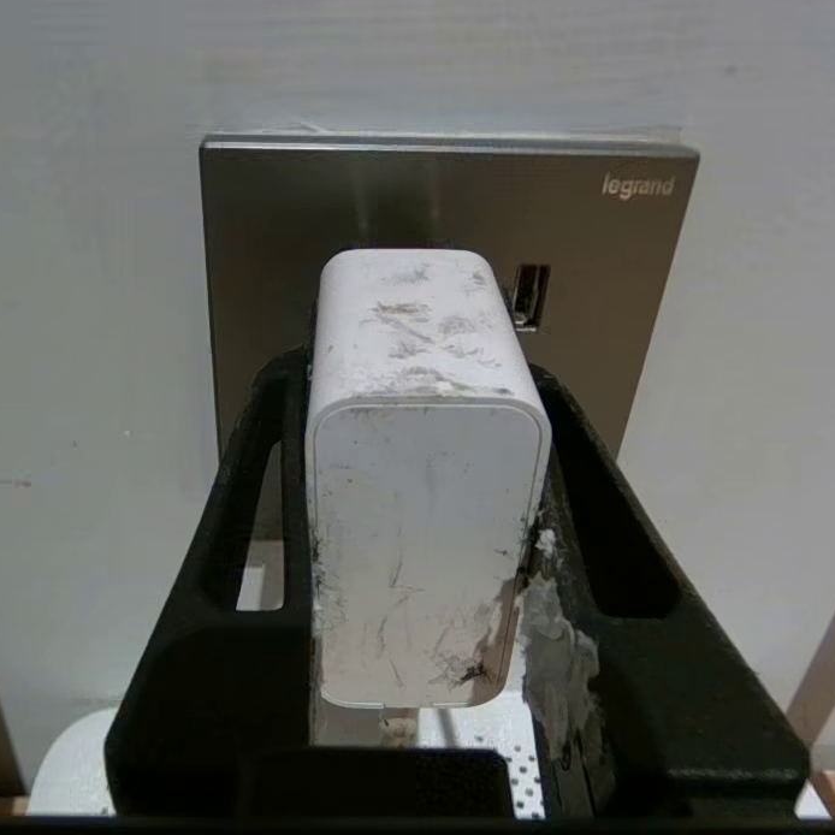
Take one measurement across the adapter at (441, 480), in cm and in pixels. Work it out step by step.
Real size ~ 3.0 cm
Opposite edges: (306, 480), (545, 480)
Size in the image = 545 - 306 = 239 px
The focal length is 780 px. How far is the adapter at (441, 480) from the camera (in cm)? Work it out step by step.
Distance = focal length * real size / size in the image = 780 * 3.0 / 239 = 9.8 cm
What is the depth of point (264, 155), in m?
0.132
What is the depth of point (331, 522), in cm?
10.1
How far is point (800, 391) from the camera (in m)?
0.173
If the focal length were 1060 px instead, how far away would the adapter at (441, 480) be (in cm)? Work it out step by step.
Distance = focal length * real size / size in the image = 1060 * 3.0 / 239 = 13.3 cm
